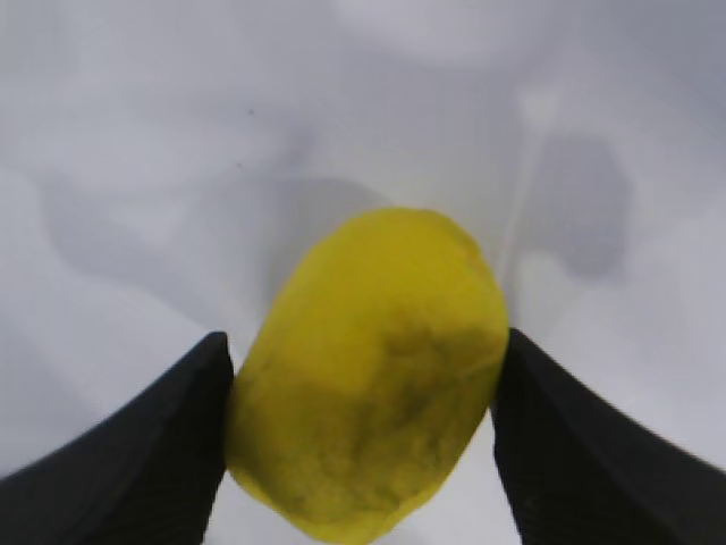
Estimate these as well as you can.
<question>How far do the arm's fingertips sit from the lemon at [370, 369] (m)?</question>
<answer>0.027</answer>
